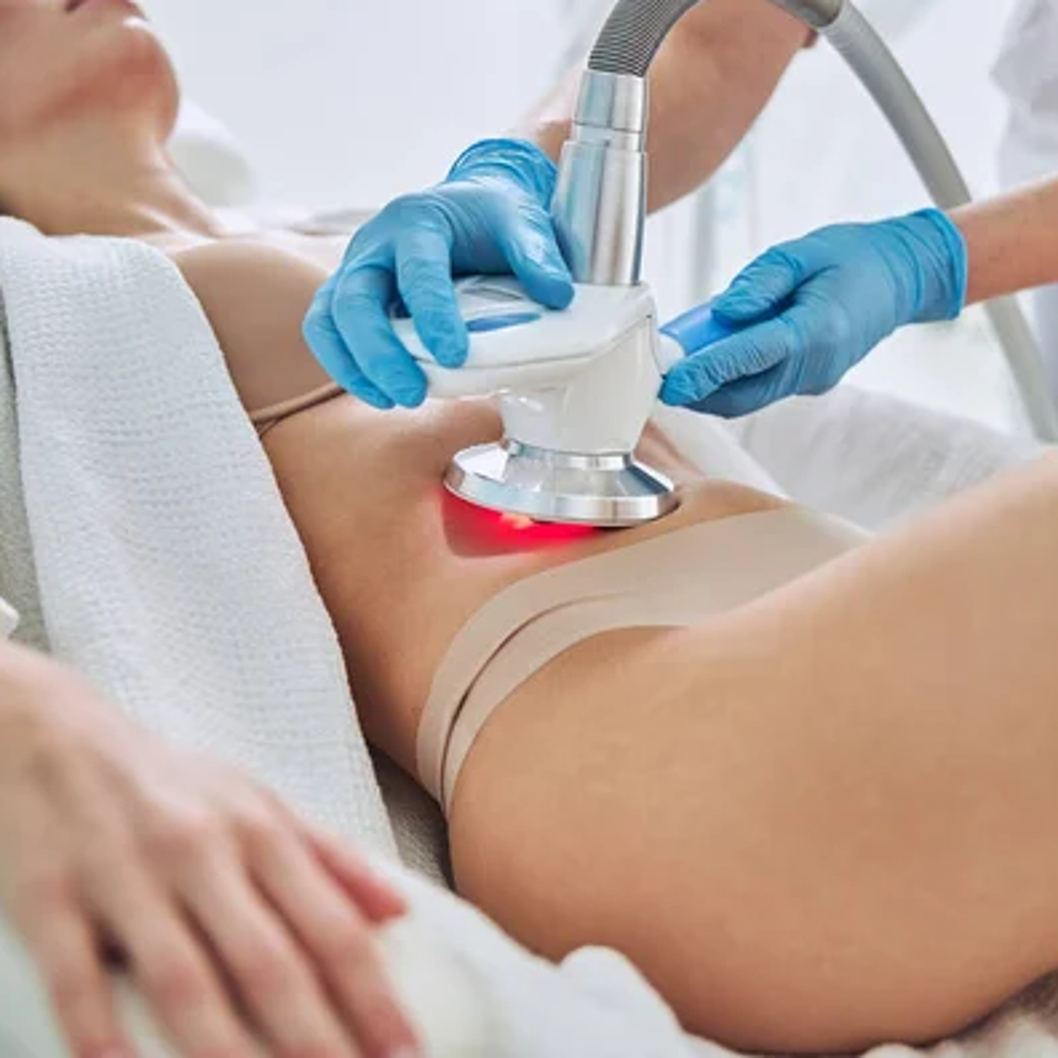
viewer distance to the blue latex glove at 816,311 = 1.69 m
the surface at 81,834/the beige underwear at 610,605 closer to camera = The surface at 81,834
depth reading for the white plastic device body at 557,364 = 1.44 m
